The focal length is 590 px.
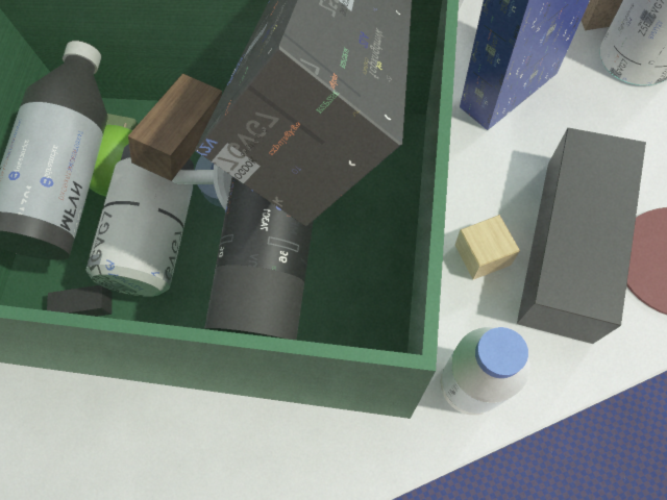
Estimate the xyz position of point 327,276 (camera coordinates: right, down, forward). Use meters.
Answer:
(-0.006, 0.024, 0.533)

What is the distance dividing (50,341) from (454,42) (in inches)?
12.14

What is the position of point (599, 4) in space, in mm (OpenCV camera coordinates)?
(256, -237, 584)

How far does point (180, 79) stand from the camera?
1.524ft

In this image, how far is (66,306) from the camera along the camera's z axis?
1.689 feet

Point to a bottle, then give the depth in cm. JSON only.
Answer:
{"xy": [486, 370], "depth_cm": 37.5}

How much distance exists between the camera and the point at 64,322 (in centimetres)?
30.3

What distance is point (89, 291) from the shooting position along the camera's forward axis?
519 millimetres

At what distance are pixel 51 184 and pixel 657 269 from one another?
502 millimetres

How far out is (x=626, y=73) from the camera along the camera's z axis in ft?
1.890

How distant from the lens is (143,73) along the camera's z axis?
0.576 metres

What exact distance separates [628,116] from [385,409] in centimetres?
36.8

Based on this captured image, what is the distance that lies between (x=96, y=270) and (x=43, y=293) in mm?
134

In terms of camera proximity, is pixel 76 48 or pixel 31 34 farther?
pixel 31 34

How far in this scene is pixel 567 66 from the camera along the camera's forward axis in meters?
0.602

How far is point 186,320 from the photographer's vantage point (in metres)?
0.526

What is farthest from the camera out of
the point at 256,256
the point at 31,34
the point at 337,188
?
the point at 31,34

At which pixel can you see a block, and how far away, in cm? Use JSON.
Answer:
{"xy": [81, 301], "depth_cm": 51.6}

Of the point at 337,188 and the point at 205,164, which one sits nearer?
the point at 337,188
